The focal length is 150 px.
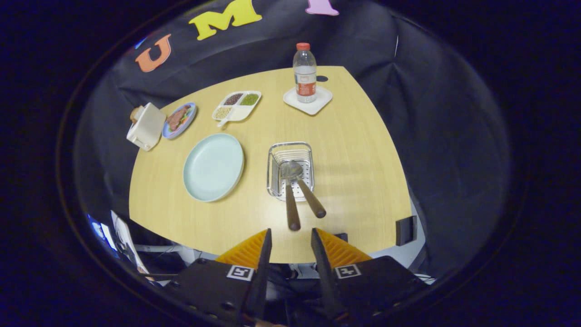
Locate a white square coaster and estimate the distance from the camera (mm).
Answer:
(312, 108), 401 mm

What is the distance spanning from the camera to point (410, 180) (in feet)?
2.58

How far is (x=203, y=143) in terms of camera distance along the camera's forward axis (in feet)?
1.24

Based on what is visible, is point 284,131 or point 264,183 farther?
point 284,131

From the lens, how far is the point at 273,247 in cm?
27.1

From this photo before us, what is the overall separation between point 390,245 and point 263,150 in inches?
16.58

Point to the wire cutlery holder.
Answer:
[290,170]

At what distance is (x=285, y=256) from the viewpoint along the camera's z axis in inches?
10.22

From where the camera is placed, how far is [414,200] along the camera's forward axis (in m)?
0.77

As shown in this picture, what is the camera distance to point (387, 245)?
0.770ft

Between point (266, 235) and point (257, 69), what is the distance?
2.772 feet

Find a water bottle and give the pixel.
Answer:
(305,72)

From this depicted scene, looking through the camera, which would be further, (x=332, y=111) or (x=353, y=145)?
(x=332, y=111)

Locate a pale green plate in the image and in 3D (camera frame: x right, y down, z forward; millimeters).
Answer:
[213,166], at (-223, 1, 359)

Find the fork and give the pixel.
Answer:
(289, 200)

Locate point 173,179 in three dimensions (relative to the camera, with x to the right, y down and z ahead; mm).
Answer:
(-408, 48, 361)

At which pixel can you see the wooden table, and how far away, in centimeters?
[354,150], 34.1 centimeters

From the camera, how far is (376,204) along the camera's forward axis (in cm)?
28.2

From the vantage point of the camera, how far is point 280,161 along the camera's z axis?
31.3 centimetres

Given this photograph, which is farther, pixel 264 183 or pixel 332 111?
pixel 332 111

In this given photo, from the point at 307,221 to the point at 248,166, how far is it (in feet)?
0.68

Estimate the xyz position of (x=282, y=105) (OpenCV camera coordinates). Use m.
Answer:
(-0.039, -0.224, 0.430)

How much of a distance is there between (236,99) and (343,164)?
17.52 inches
